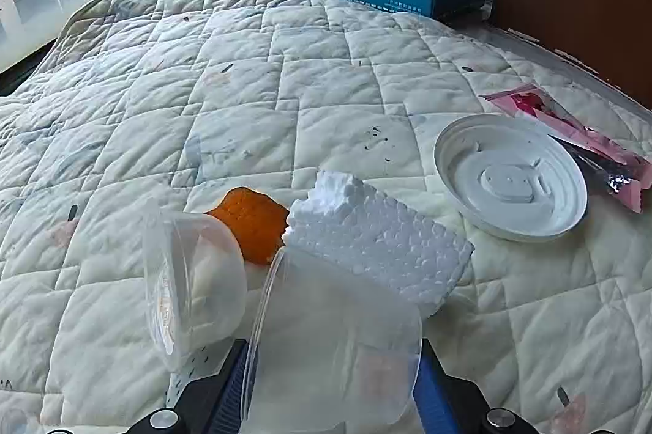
Operator: Please tell me how long the white foam block located at <351, 225> is.
[a] 3.4 inches
[b] 5.0 inches
[c] 7.2 inches
[d] 2.4 inches
Robot: d
Operator: please estimate depth for the round white lid located at <504, 172>
[a] 8.1 inches
[b] 15.6 inches
Robot: a
Operator: Calculate the distance from the white foam block located at <351, 225> to the round white lid located at <504, 172>.
[a] 5.3 inches
[b] 10.5 inches
[c] 2.7 inches
Robot: a
Operator: Jaw opening for the white foam block located at <351, 225>?
[a] 2.8 inches
[b] 4.4 inches
[c] 1.1 inches
[d] 1.7 inches
Robot: c
